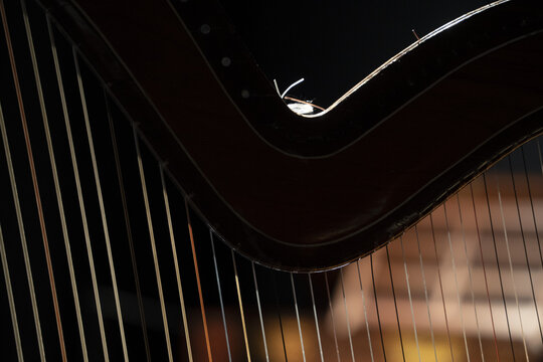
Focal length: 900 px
**Estimate the distance from the camera to the vertical string at column 54, row 181.**
Estimated at 75.8 cm.

